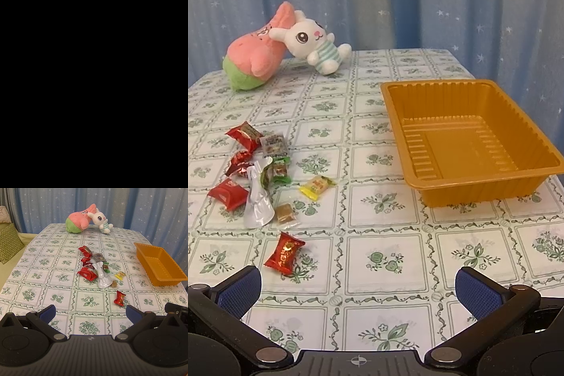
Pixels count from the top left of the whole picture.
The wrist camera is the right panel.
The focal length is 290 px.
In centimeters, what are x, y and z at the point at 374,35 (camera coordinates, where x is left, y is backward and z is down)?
(-0.2, -81.0, -45.4)

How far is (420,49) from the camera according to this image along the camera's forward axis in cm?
82.6

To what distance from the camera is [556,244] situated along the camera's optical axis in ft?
1.010

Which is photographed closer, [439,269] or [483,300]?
[483,300]

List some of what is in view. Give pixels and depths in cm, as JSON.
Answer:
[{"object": "silver pouch", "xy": [258, 201], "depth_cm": 36.4}, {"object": "yellow candy", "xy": [316, 186], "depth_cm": 38.4}, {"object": "white rabbit", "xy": [315, 41], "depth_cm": 63.0}, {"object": "empty orange tray", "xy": [479, 185], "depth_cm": 32.6}]

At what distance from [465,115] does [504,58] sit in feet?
1.627

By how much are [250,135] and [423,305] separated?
14.76 inches

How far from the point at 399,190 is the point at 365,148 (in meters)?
0.107

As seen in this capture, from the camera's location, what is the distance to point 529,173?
0.308m

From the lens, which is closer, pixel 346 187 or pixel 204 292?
pixel 204 292

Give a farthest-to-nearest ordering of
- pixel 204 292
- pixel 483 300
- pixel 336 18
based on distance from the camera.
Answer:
pixel 336 18 > pixel 483 300 > pixel 204 292

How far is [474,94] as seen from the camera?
0.503 m

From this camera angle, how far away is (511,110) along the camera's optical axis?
1.405 ft

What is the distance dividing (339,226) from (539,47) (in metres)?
0.843

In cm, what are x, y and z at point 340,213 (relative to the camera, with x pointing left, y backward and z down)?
(4.3, -36.2, 3.1)

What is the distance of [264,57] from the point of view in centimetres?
57.8

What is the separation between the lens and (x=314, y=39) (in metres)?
0.625

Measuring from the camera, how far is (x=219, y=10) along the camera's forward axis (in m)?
0.857
